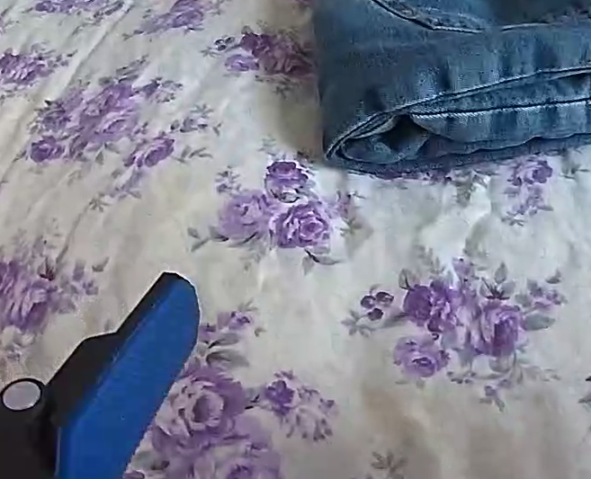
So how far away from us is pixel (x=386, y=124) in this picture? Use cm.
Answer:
20.2
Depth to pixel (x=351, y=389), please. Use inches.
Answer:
6.2
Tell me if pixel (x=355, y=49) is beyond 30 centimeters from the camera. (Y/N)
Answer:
N.
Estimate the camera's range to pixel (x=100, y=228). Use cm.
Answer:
20.3
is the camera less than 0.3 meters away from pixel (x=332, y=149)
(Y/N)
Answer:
Y.
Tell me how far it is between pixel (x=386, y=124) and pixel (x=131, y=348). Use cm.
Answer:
13.9
